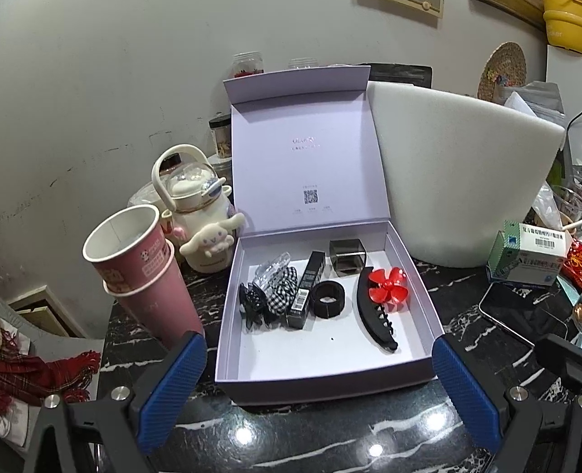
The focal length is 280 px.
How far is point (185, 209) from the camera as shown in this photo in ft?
1.170

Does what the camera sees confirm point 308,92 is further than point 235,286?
Yes

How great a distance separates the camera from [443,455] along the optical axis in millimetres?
170

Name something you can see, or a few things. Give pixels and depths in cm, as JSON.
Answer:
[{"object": "marble table", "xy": [318, 441], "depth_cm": 21.1}]

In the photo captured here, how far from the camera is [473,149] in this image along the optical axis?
26.9 cm

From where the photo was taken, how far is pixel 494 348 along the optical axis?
0.247m

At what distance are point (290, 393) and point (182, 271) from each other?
0.291 metres

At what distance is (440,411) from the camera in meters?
0.209

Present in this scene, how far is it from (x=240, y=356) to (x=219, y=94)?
19.45 inches

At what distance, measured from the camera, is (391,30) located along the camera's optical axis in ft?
1.612

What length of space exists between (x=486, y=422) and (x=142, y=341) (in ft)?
1.314

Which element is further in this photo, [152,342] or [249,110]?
[249,110]

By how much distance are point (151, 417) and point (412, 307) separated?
310 millimetres

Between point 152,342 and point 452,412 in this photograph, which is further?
point 152,342

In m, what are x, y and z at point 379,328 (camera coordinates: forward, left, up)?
(0.287, -0.098, -0.102)

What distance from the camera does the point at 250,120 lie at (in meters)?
0.413

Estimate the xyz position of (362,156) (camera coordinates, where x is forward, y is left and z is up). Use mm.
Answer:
(394, -104, 120)

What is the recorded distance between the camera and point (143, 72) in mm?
443
